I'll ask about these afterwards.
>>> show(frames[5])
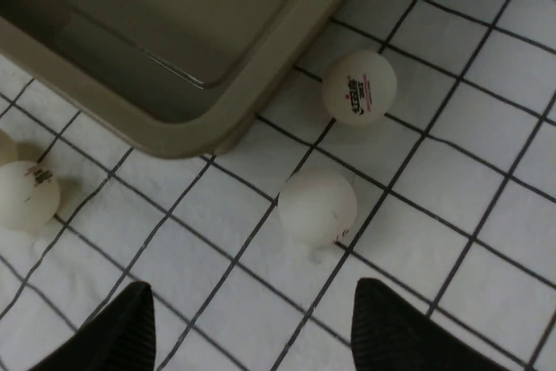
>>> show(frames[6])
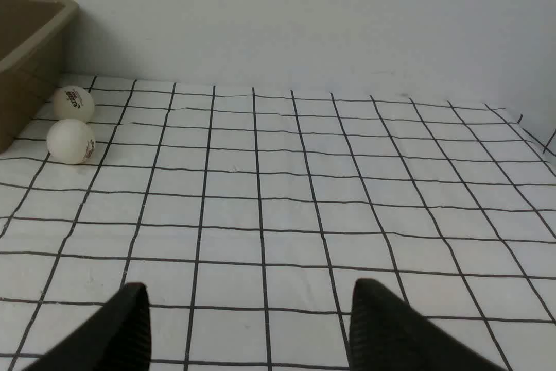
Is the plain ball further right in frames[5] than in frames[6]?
yes
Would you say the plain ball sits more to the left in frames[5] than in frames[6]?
no
